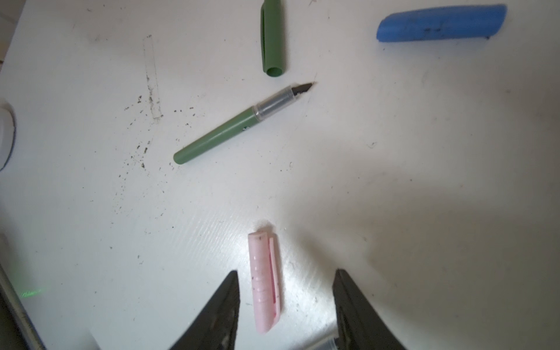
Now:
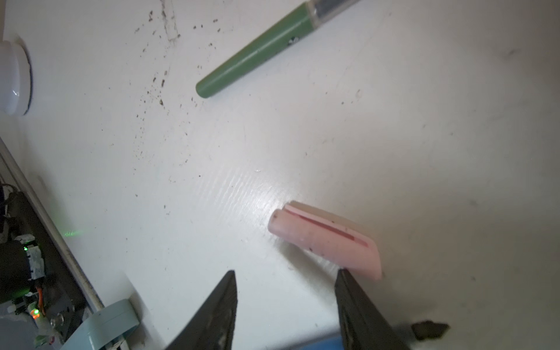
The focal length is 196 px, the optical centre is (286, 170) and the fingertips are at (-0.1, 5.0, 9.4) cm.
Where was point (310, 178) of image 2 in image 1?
[261, 226]
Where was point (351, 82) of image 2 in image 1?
[286, 157]
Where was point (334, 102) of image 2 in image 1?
[276, 170]
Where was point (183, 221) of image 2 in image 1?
[155, 269]
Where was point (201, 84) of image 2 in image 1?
[179, 154]
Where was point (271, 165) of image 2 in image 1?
[232, 216]
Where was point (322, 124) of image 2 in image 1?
[268, 185]
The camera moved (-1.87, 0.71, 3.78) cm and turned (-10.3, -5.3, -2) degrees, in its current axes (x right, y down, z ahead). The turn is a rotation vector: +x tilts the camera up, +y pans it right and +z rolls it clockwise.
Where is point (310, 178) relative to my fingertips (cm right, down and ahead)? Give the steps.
Same point in image 1: (261, 226)
Lens distortion: small
With the camera's turn undone = (261, 226) rotated by (10.3, 5.3, 2) degrees = (279, 189)
Disparity in x = 279 − 310 = -31 px
Pixels from centre = 279 − 286 = -7 px
Depth = (focal length × move right − pixels from centre × move ahead) / disparity = (196 × (-1.87) − (-7) × 3.78) / (-31) = (-366.52 − (-26.46)) / (-31) = -340.06 / (-31) = 11.0 cm
Right of the camera = (x − centre x) × depth / focal length = (310 − 286) × 11.0 / 196 = 1.3 cm
Down from the camera = (y − centre y) × depth / focal length = (178 − 170) × 11.0 / 196 = 0.4 cm
From the fingertips = (right, down, depth) − fingertips = (1.3, 0.4, 11.0) − (-0.1, 5.0, 9.4) = (1.4, -4.6, 1.6) cm
Would the fingertips close on that exact spot? no
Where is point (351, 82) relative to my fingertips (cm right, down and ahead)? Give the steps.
Same point in image 1: (286, 157)
Lens distortion: small
With the camera's turn undone = (286, 157) rotated by (10.3, 5.3, 2) degrees = (306, 121)
Disparity in x = 306 − 351 = -45 px
Pixels from centre = 306 − 286 = 20 px
Depth = (focal length × move right − pixels from centre × move ahead) / disparity = (196 × (-1.87) − 20 × 3.78) / (-45) = (-366.52 − 75.6) / (-45) = -442.12 / (-45) = 9.8 cm
Right of the camera ≈ 3.3 cm
Down from the camera ≈ -4.1 cm
From the fingertips = (right, down, depth) − fingertips = (3.3, -4.1, 9.8) − (-0.1, 5.0, 9.4) = (3.4, -9.1, 0.4) cm
Would the fingertips close on that exact spot? no
